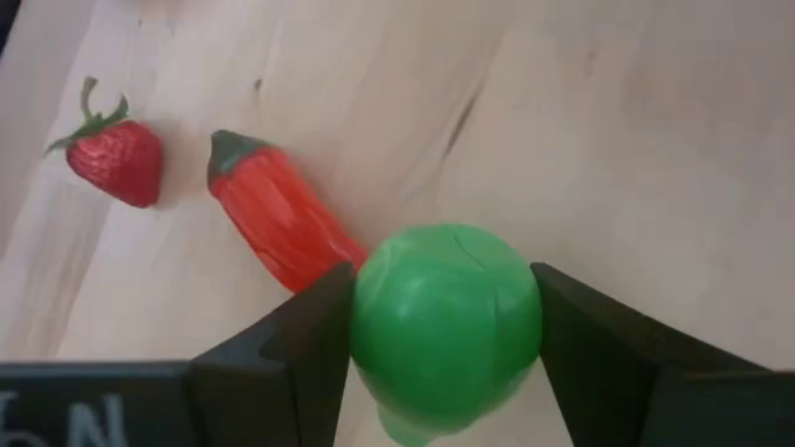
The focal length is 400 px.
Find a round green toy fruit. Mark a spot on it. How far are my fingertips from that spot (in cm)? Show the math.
Where the fingertips would meet: at (435, 291), depth: about 10.9 cm
Round green toy fruit: at (446, 316), depth: about 9.4 cm
Ahead = object depth - fingertip depth = 9.4 - 10.9 = -1.5 cm
Right of the fingertips: about 0.1 cm
Down from the fingertips: about 0.3 cm
Distance = sqrt(ahead^2 + right^2 + down^2) = sqrt((-1.5)^2 + 0.1^2 + 0.3^2) = 1.5 cm
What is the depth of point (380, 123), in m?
0.164
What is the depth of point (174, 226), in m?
0.178
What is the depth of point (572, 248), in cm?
14.7
